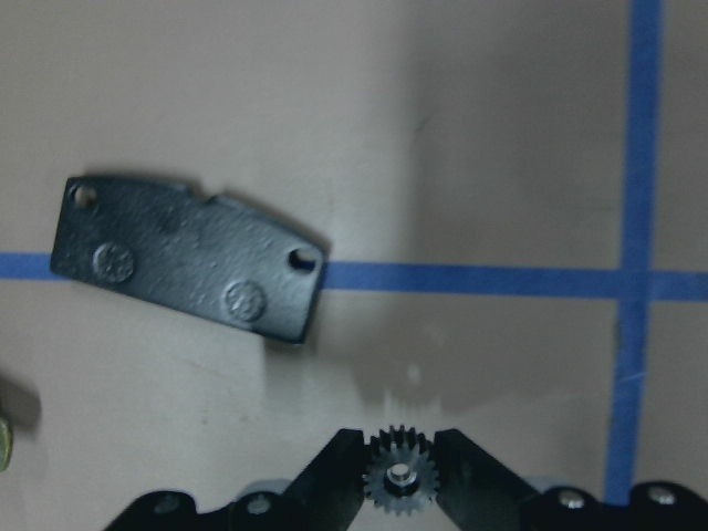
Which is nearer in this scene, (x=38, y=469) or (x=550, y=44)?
(x=550, y=44)

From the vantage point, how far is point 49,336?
0.615 feet

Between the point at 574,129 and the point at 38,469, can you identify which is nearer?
the point at 574,129

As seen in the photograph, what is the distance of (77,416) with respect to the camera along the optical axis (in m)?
0.19

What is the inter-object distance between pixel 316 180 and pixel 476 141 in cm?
5.4

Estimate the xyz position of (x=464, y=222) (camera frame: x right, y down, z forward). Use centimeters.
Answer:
(3.6, -1.5, 17.2)

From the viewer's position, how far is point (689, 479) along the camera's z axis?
0.18 meters

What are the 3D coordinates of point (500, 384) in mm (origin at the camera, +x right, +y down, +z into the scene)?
(50, 41, 179)

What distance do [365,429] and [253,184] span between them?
95 mm

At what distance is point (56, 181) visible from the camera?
178mm

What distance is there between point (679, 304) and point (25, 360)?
232 millimetres

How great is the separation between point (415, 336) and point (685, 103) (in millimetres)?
115

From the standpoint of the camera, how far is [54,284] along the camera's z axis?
0.18m

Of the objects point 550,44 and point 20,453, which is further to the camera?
point 20,453

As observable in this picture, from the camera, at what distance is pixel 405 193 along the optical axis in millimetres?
172

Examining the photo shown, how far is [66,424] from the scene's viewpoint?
7.55 inches

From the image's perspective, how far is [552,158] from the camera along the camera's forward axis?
167mm

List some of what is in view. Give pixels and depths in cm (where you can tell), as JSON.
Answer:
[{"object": "flat black plate", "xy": [189, 260], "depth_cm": 16.8}, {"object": "small dark toothed bearing gear", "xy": [401, 482]}]
